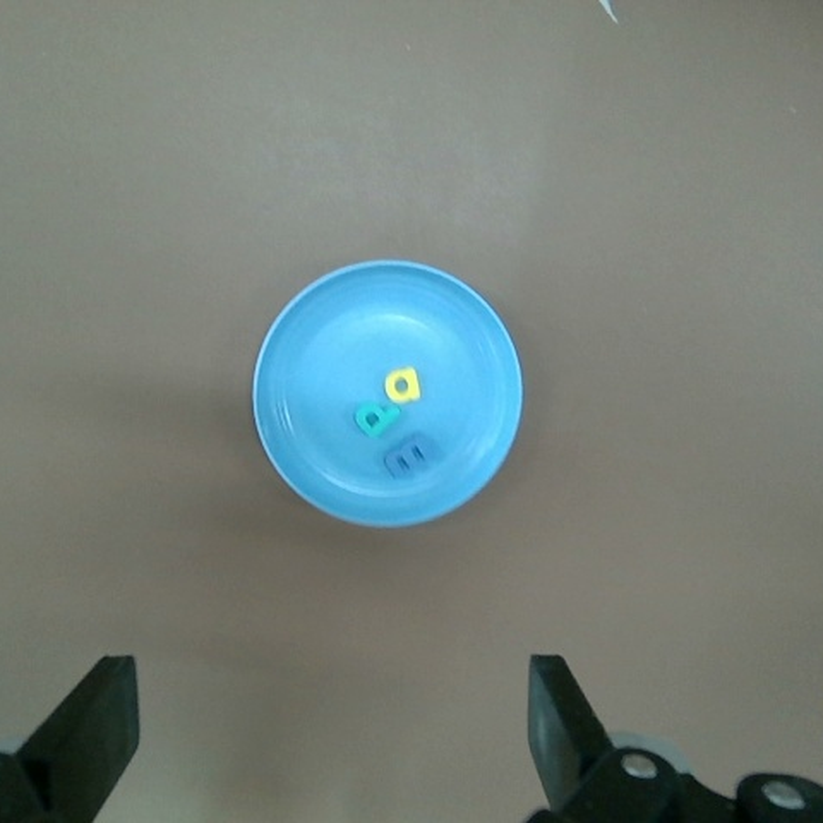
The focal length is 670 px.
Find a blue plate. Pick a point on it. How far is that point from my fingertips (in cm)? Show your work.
Where the fingertips would meet: at (335, 670), depth ≈ 16.4 cm
Blue plate: at (378, 450), depth ≈ 51.3 cm
Ahead = object depth − fingertip depth = 51.3 − 16.4 = 34.9 cm
Right of the fingertips ≈ 1.1 cm
Down from the fingertips ≈ -3.8 cm
Total distance = √(ahead² + right² + down²) = √(34.9² + 1.1² + (-3.8)²) = 35.1 cm
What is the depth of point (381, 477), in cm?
51.7
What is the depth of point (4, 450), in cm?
50.3
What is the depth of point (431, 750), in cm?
58.4
